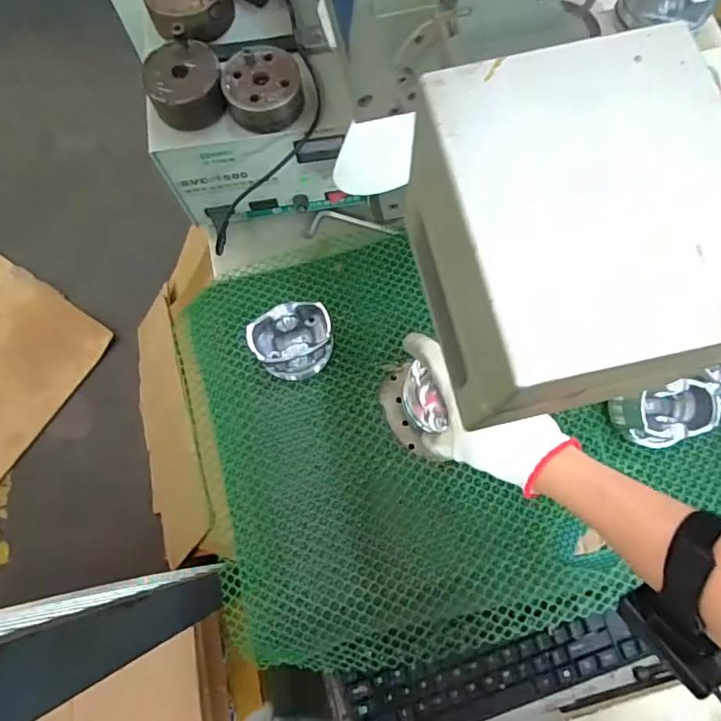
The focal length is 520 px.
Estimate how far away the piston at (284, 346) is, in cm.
54.7
